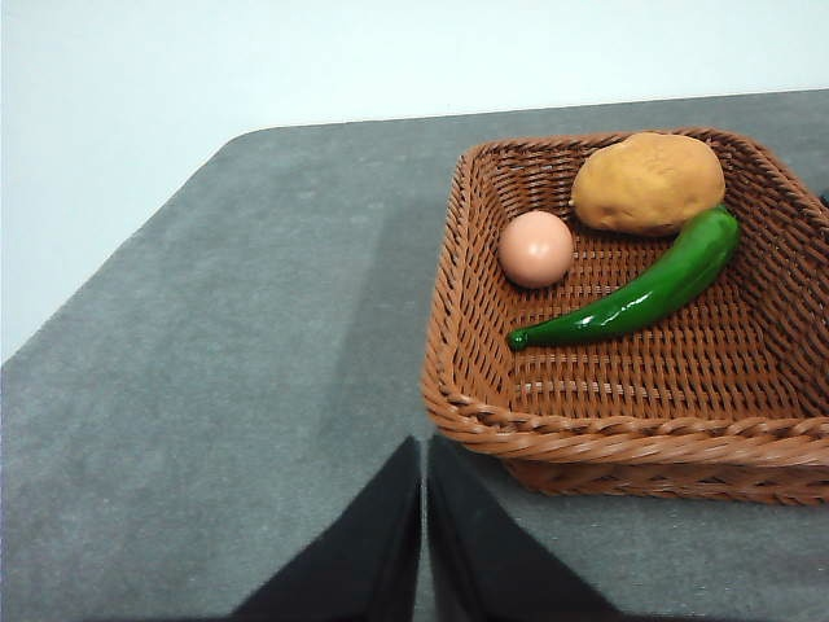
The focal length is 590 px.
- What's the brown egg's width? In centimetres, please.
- I'd put it at 4.4 centimeters.
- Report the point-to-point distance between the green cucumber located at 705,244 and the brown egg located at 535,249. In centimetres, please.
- Approximately 9.2 centimeters.
